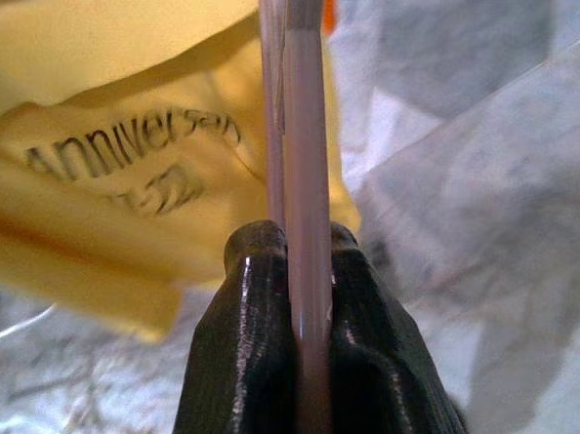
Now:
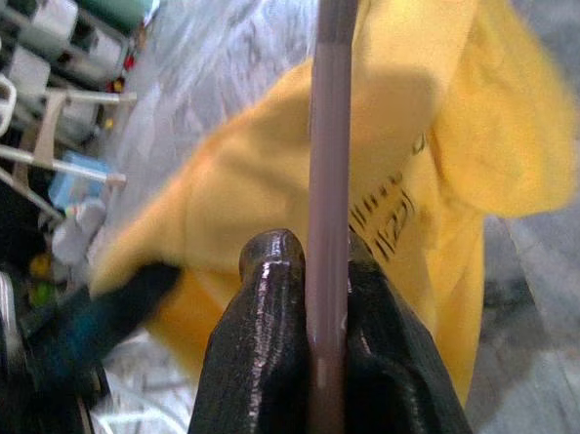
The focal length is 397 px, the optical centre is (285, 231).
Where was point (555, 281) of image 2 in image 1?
[407, 240]
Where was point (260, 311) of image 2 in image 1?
on the gripper
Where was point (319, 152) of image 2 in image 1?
moved
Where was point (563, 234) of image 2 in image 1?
[414, 197]
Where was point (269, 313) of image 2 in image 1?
on the gripper
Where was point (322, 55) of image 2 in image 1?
moved
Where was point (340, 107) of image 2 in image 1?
moved
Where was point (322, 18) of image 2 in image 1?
moved
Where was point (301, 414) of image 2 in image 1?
on the gripper
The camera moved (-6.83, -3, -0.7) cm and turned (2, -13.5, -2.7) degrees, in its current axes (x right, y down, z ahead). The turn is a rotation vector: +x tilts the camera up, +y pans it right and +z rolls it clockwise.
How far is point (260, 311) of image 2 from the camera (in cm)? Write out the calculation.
Same point in image 1: it moves with the camera, so can't triangulate
Depth by eye ≈ 6.2 cm
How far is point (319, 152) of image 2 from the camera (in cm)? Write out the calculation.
Same point in image 1: it moved, so can't triangulate
Depth by eye ≈ 7.0 cm
